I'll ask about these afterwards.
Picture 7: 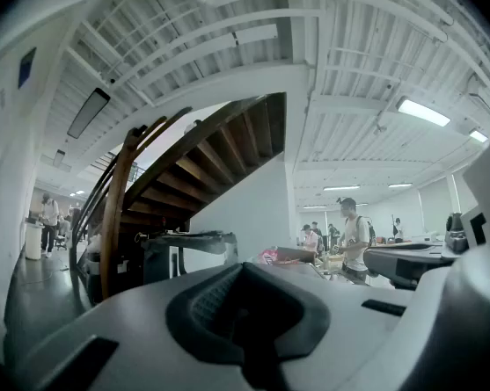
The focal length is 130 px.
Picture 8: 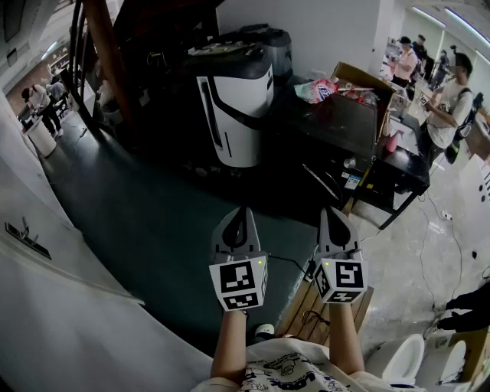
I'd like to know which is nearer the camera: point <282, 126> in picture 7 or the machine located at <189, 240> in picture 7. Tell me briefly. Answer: Looks like the machine located at <189, 240> in picture 7.
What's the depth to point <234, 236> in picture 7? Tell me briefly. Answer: Estimated at 1.97 metres.
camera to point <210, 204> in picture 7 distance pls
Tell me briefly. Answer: 2.49 metres from the camera.
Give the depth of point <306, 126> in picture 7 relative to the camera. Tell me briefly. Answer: Maybe 1.64 metres.
